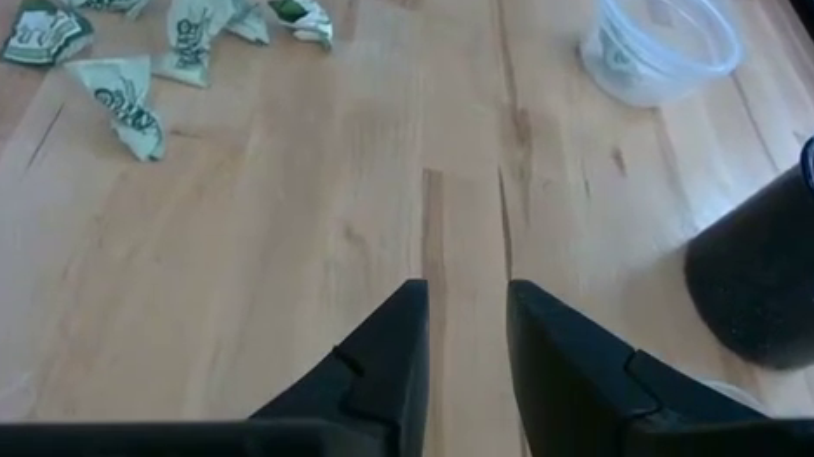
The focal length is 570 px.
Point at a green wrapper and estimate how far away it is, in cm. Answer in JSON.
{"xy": [53, 32], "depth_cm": 24.5}
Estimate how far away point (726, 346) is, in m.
0.30
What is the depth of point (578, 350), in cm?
7.5
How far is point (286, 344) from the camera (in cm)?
22.0
